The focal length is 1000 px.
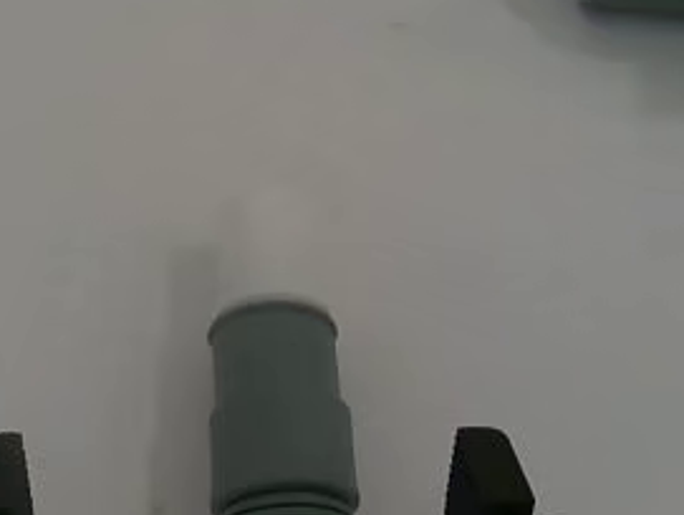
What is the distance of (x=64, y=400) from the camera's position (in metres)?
0.190

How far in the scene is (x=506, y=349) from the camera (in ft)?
0.689

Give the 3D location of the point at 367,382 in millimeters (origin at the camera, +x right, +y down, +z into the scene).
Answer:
(5, 25, 199)

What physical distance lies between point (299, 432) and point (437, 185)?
8.4cm

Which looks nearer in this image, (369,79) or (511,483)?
(511,483)

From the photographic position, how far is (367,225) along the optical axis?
0.722 feet

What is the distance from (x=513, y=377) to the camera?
8.13 inches

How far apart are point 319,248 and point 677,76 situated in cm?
10.8

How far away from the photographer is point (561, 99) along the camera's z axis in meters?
0.251

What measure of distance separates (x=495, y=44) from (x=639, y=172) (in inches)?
1.88

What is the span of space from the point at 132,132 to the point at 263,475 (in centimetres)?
10.0

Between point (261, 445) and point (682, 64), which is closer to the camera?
point (261, 445)

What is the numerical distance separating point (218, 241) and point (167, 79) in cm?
4.6

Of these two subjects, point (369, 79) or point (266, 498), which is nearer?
point (266, 498)

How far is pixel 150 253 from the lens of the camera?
0.210 meters

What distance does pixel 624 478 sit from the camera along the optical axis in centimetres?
19.9

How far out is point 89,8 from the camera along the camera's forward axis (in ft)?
0.803

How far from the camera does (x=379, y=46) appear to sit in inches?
9.87

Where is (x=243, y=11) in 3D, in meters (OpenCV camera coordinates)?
(-0.025, -0.060, 0.251)

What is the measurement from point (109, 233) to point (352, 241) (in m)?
0.052

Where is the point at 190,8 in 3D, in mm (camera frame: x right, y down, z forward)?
(-38, -61, 248)
